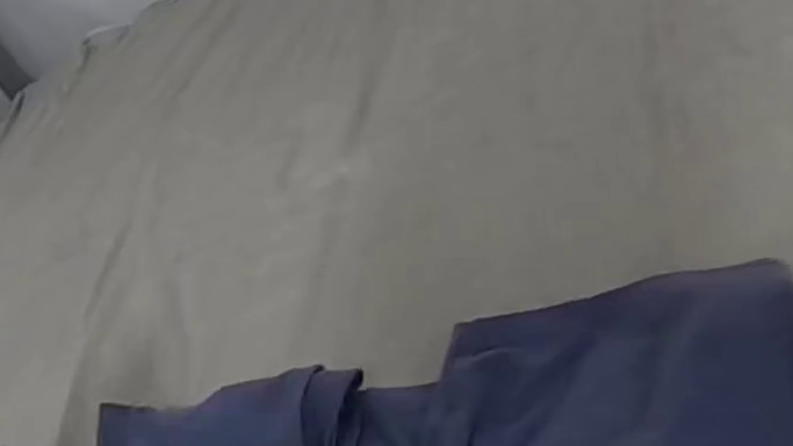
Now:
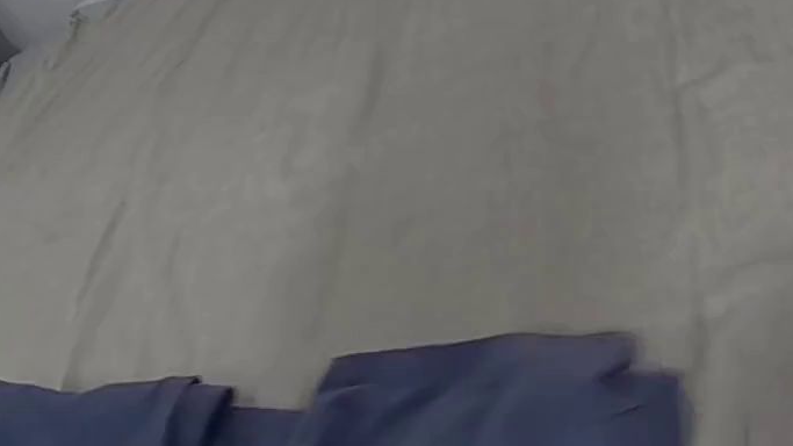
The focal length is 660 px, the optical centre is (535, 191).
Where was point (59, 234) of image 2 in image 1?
[69, 256]
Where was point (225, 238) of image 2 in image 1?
[223, 253]
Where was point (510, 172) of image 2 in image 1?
[493, 177]
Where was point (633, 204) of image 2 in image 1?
[612, 203]
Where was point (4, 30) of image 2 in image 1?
[17, 61]
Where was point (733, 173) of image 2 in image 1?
[711, 167]
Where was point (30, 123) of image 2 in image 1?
[42, 151]
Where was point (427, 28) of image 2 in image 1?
[417, 40]
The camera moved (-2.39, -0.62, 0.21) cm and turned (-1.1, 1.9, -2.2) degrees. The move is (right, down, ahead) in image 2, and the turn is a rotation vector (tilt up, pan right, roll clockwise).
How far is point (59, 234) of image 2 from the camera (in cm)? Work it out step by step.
In image 1: (69, 256)
Lens distortion: too large to triangulate
Estimated depth ≈ 56.7 cm
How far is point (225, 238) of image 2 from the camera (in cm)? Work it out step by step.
In image 1: (223, 253)
Lens distortion: too large to triangulate
Estimated depth ≈ 46.3 cm
